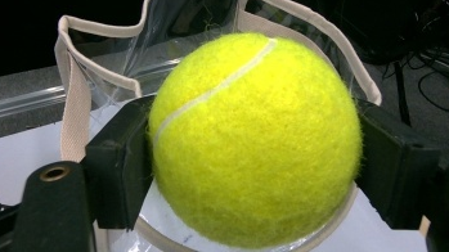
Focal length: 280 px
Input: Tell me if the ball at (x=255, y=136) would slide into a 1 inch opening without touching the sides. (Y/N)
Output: N
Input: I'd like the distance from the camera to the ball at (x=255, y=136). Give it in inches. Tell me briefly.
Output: The depth of the ball at (x=255, y=136) is 2.6 inches.
